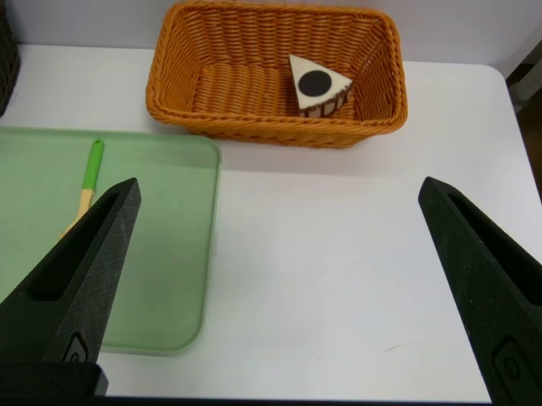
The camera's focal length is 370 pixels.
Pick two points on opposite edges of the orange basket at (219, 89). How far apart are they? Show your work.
Physical size ≈ 29.8 cm
Edge pixels: (151, 67), (404, 81)
Size in the image = sqrt((404 - 151)^2 + (81 - 67)^2) = 253 px
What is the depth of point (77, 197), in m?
0.457
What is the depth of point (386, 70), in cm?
44.7
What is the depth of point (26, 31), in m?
0.556
